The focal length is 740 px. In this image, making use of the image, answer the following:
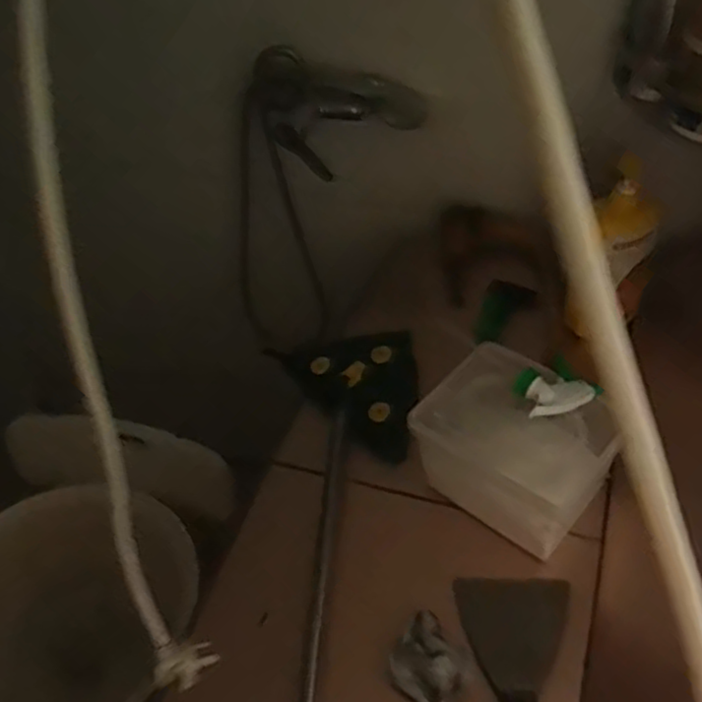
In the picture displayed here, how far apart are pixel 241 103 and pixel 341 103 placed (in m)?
0.172

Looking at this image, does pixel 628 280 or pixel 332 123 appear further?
pixel 332 123

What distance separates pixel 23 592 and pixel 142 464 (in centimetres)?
24.8

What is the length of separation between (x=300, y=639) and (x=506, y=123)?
757 millimetres

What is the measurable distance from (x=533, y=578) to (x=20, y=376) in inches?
33.47

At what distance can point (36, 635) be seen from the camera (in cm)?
108.8

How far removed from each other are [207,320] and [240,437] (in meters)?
0.337

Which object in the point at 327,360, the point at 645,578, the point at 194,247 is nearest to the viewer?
the point at 645,578

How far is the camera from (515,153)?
1.081m

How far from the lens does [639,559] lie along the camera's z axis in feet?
2.390

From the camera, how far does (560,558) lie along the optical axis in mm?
773

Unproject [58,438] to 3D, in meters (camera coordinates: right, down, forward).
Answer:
(-0.491, 0.147, 1.274)

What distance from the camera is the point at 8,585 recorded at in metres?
1.139

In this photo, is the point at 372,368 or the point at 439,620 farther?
the point at 372,368

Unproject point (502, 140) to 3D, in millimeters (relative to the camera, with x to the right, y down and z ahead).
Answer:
(224, -311, 1083)

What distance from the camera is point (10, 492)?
4.231 feet

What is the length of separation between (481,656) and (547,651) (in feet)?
0.208

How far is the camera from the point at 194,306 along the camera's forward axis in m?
1.484

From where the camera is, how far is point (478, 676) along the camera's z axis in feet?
2.262

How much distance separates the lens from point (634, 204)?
34.24 inches

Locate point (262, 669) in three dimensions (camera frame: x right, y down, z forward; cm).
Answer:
(-8.4, 30.4, 72.0)

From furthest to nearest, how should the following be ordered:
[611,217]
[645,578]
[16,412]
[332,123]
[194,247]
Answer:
1. [194,247]
2. [16,412]
3. [332,123]
4. [611,217]
5. [645,578]
